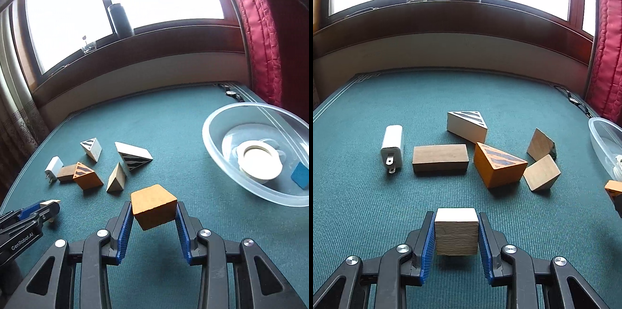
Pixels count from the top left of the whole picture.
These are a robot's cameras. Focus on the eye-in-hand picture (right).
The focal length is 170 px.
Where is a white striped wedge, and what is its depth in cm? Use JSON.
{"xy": [467, 125], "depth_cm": 20.9}
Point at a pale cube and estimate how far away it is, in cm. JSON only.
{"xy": [456, 231], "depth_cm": 11.1}
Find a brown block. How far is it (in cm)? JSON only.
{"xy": [440, 156], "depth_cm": 18.1}
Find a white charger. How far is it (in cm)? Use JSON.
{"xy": [392, 145], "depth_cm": 16.5}
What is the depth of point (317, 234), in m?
0.122
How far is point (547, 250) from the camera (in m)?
0.130
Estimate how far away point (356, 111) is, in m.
0.274
